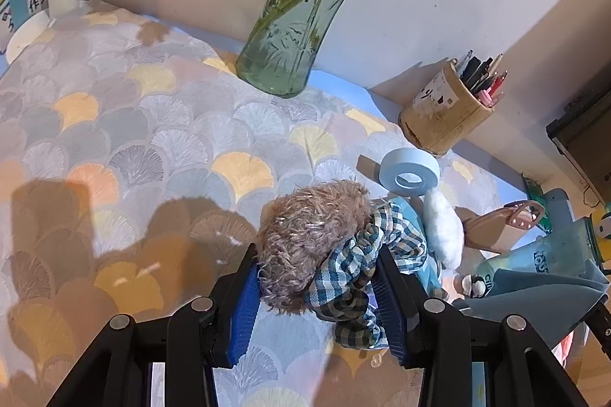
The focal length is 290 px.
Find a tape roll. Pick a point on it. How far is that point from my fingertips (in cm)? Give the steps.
Where the fingertips would meet: pixel (315, 252), depth ≈ 13.1 cm
Tape roll: pixel (410, 171), depth ≈ 28.5 cm
Forward = object depth - fingertip depth = 28.5 - 13.1 = 15.4 cm
Right of the fingertips ≈ 9.7 cm
Down from the fingertips ≈ -4.1 cm
Distance = sqrt(forward^2 + right^2 + down^2) = sqrt(15.4^2 + 9.7^2 + (-4.1)^2) = 18.7 cm
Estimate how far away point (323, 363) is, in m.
0.196
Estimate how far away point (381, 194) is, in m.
0.314
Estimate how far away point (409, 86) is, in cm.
40.0
